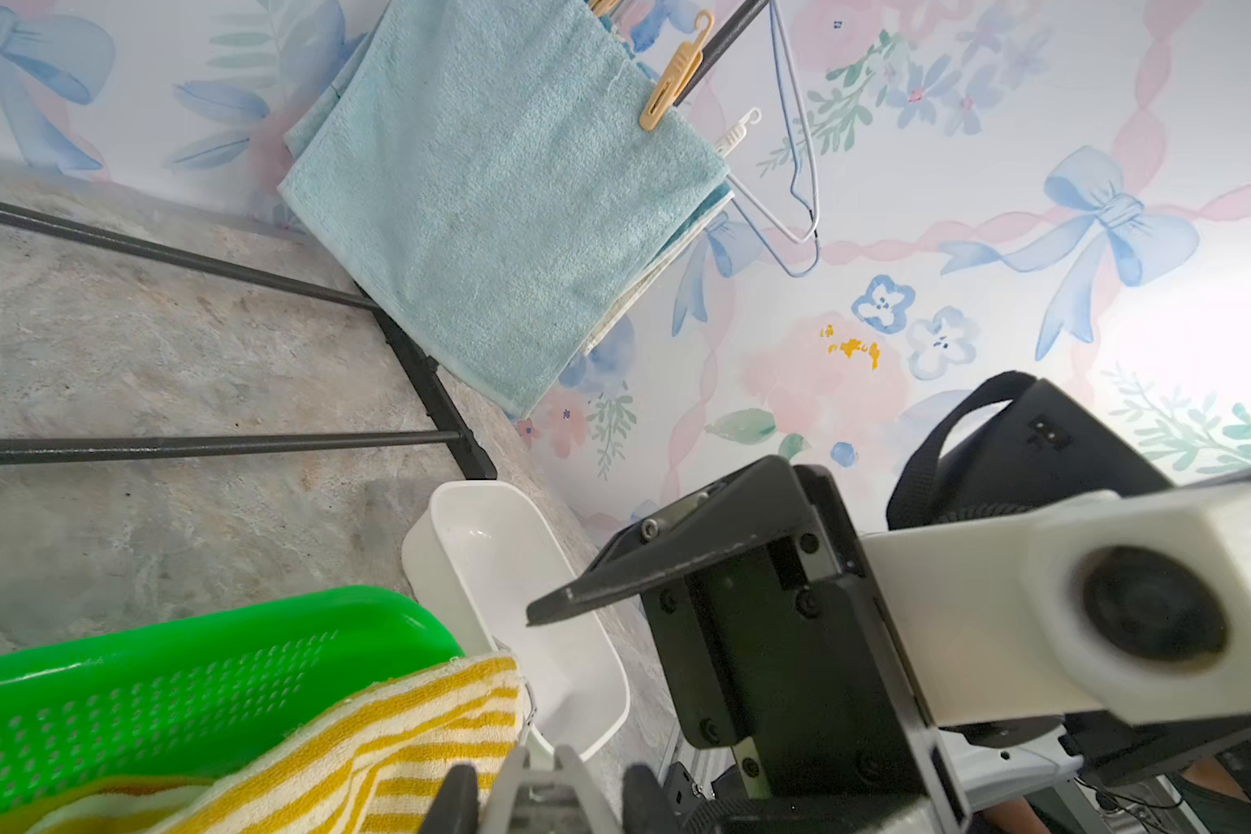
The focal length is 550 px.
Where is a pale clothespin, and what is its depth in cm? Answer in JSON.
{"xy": [679, 72], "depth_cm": 40.7}
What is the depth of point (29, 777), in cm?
20.9
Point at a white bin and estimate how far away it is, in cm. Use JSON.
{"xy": [484, 559], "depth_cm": 56.3}
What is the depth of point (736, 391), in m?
0.735
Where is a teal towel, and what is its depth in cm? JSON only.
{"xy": [484, 184], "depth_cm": 47.3}
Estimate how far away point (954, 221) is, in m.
0.611
